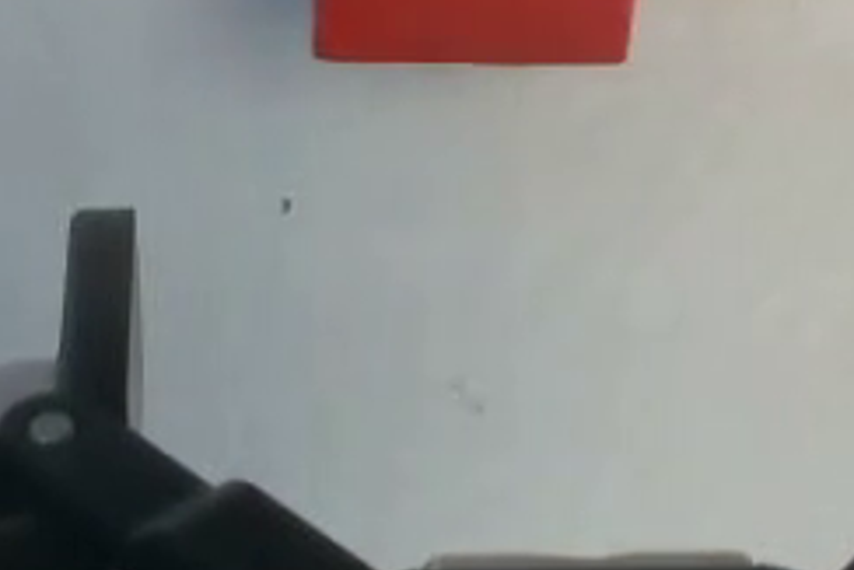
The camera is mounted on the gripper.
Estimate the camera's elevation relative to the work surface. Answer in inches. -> 13.6 in
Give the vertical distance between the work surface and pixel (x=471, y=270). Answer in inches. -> 0.0 in
